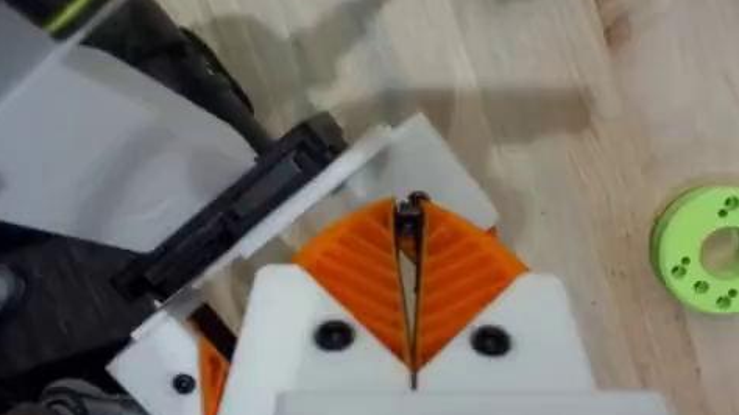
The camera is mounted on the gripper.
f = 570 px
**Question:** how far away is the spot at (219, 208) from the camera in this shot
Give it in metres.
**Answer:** 0.216

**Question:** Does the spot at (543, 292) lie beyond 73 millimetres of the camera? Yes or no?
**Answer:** yes

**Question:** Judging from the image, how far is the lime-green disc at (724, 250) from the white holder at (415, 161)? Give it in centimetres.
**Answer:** 29.3

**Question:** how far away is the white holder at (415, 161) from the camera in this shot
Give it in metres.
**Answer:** 0.218

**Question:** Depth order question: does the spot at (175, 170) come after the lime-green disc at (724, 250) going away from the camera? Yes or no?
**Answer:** no

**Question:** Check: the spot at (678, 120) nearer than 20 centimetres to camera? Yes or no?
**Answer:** no

